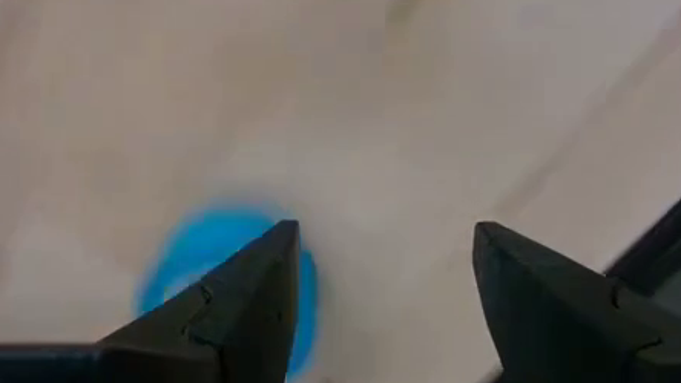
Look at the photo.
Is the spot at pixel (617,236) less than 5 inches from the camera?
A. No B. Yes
A
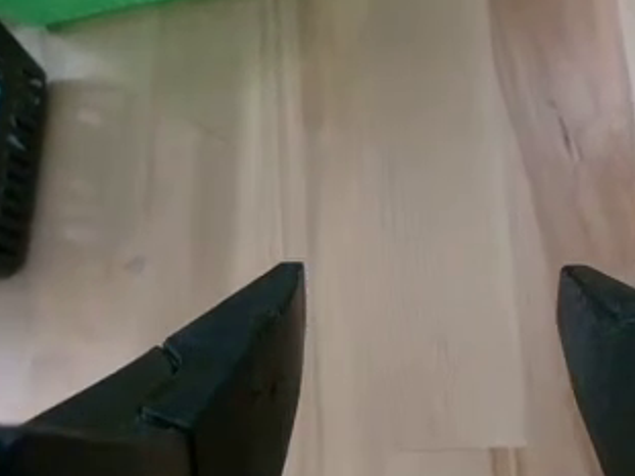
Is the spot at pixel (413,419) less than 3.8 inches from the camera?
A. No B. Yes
A
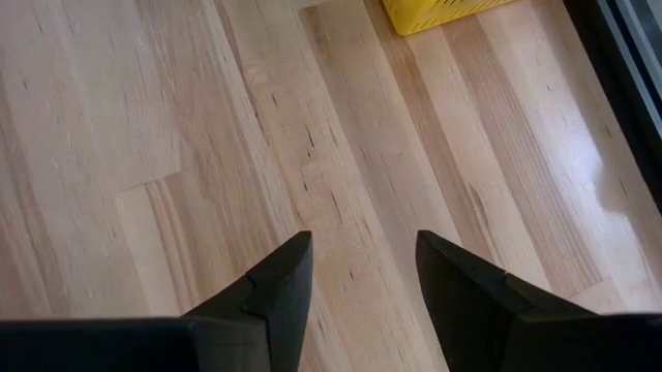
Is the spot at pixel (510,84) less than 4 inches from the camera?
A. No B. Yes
A
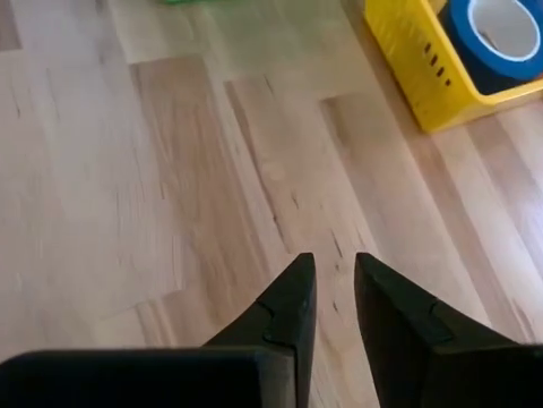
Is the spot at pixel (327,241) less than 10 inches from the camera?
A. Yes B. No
A
